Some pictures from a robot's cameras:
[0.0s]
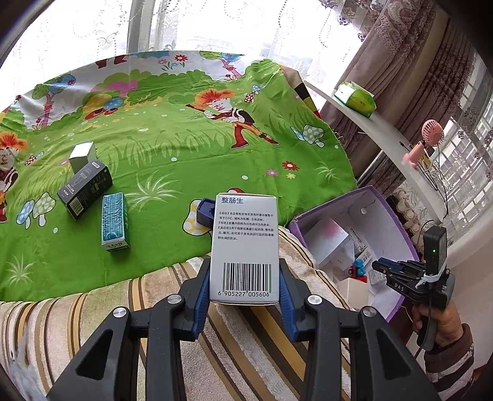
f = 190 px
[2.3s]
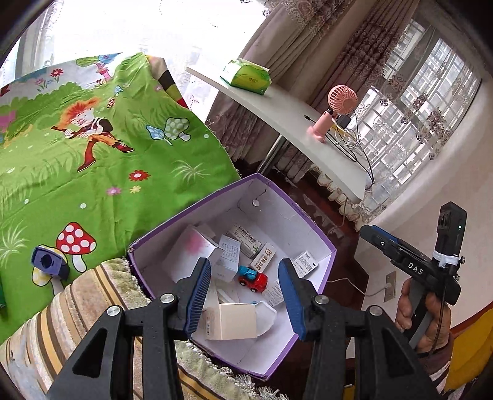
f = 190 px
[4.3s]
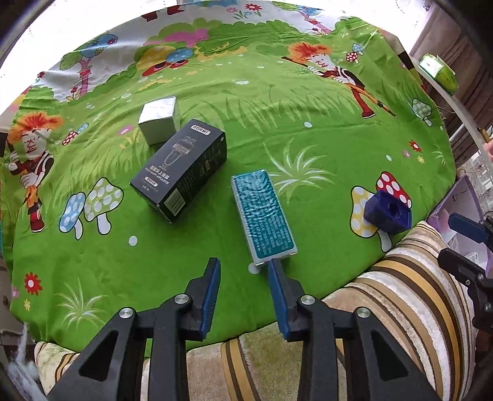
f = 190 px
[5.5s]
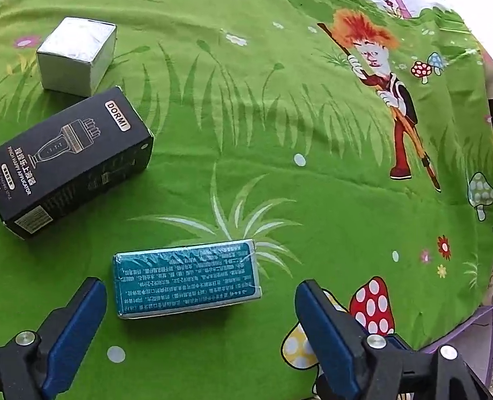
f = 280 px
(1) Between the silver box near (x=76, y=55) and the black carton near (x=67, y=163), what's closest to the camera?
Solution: The black carton
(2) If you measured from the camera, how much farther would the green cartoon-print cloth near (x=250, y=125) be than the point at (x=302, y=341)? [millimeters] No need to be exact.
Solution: Roughly 35 millimetres
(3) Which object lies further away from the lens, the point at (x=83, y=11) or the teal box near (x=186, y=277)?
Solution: The point at (x=83, y=11)
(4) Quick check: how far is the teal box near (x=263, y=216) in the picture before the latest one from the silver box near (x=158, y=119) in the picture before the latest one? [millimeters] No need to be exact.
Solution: Roughly 145 millimetres
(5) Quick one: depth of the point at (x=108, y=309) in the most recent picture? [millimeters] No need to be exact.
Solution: Roughly 129 millimetres
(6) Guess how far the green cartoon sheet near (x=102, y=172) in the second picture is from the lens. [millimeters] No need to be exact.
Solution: Roughly 245 millimetres
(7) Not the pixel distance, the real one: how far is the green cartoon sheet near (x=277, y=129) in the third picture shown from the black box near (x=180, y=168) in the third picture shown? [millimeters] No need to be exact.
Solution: Roughly 126 millimetres
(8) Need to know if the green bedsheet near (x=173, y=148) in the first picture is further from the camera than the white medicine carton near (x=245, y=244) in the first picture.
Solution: Yes
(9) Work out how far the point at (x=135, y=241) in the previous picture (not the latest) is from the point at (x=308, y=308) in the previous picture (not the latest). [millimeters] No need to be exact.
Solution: Roughly 152 millimetres
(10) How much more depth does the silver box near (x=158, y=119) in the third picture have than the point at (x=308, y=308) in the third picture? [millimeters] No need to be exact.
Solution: Roughly 93 millimetres
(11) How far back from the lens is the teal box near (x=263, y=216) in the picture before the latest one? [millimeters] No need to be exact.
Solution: Roughly 136 millimetres
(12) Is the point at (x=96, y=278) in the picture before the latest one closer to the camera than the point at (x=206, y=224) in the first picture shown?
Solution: Yes
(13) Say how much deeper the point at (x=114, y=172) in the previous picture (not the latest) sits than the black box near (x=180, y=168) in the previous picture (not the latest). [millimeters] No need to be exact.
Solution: Roughly 43 millimetres
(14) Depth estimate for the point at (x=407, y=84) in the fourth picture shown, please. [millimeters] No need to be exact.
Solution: Roughly 334 millimetres
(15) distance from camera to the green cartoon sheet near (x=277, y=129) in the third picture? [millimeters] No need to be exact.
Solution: Roughly 202 millimetres
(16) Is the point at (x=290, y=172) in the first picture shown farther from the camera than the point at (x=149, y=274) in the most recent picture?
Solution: Yes
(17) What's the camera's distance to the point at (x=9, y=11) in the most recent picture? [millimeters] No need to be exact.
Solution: Roughly 150 millimetres
